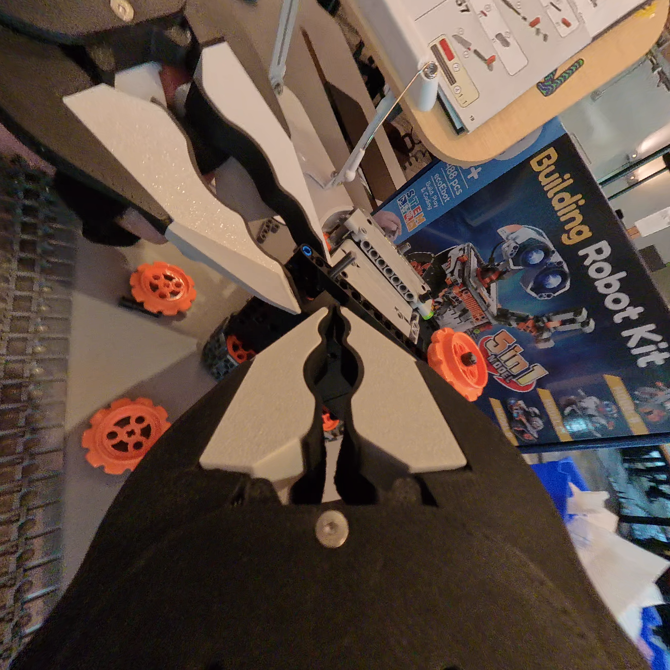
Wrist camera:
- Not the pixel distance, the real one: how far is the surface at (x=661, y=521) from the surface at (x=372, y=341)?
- Around 483.8 cm.
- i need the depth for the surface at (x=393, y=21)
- Roughly 20.4 cm.
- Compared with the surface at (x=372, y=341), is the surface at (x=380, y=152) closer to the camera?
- No.
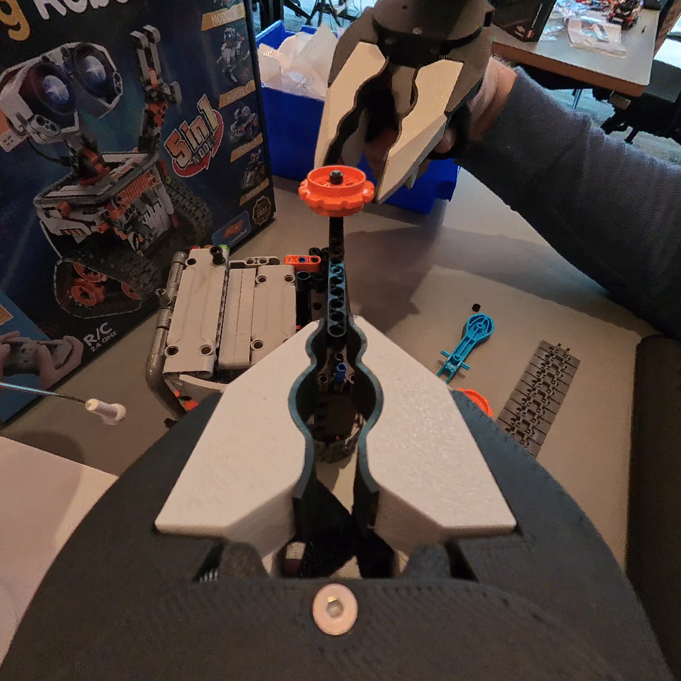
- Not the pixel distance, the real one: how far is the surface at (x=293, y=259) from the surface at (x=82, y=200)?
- Around 14.5 cm.
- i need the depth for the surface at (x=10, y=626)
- Roughly 18.8 cm.
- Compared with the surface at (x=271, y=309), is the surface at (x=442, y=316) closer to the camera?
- No.
